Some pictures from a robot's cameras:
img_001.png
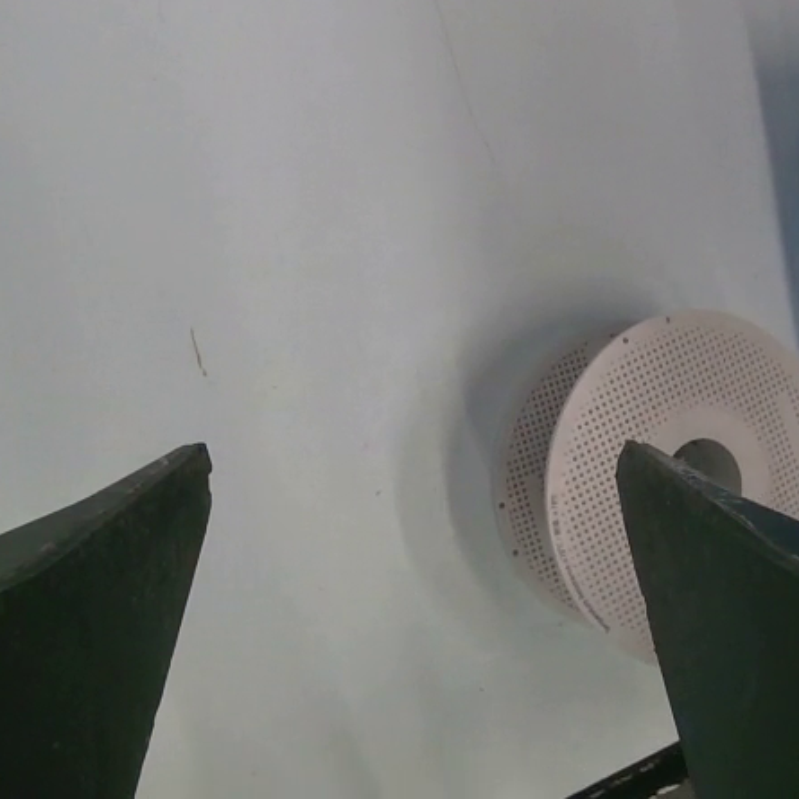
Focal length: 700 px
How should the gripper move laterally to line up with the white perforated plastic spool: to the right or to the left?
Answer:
right
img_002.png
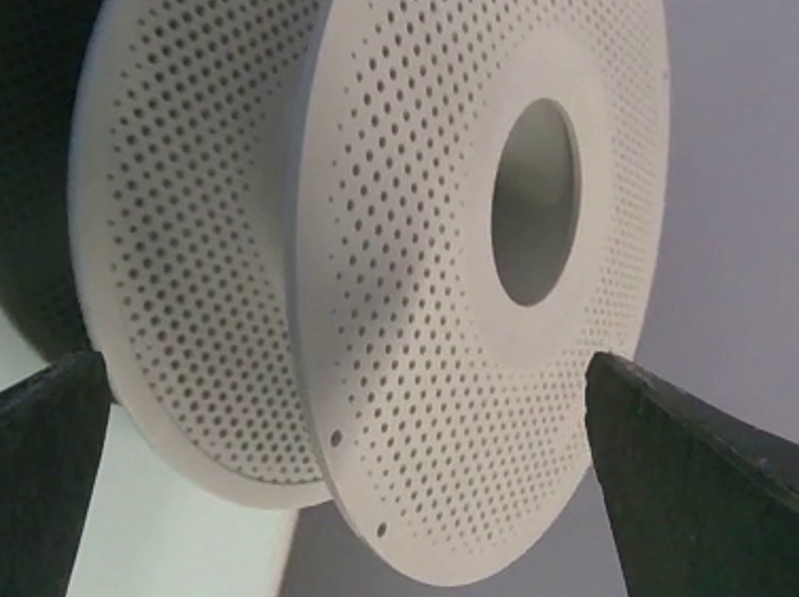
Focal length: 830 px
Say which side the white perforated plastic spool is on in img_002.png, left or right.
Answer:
left
